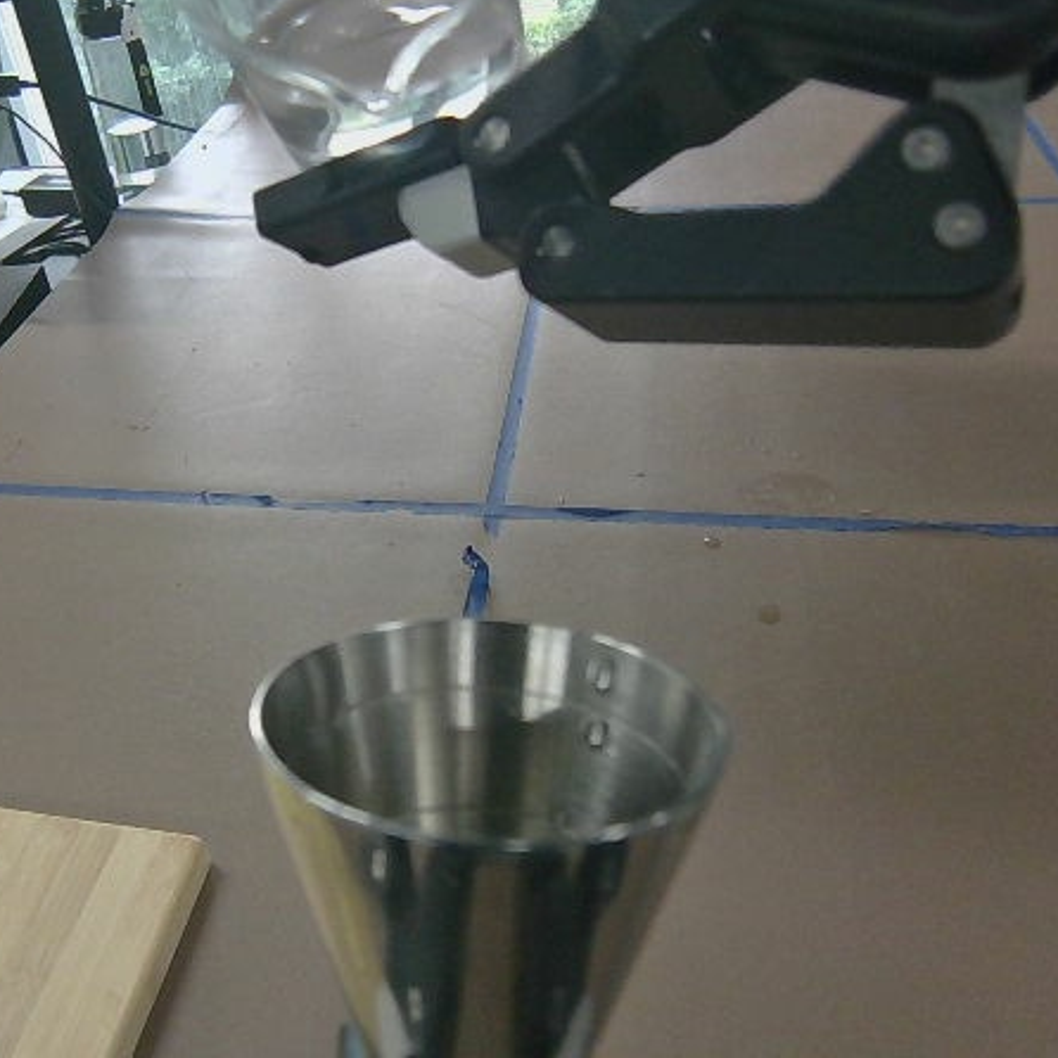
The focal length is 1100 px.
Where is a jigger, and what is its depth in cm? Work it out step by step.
Pixel: (425, 845)
Edge pixels: (285, 838), (686, 838)
Size in the image = 686 - 285 = 401 px
True size ≈ 6.9 cm
Distance from the camera = focal length * true size / size in the image = 1100 * 6.9 / 401 = 18.9 cm
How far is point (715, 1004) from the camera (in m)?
0.39
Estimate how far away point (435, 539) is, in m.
0.60
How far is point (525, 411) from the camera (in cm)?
69.3
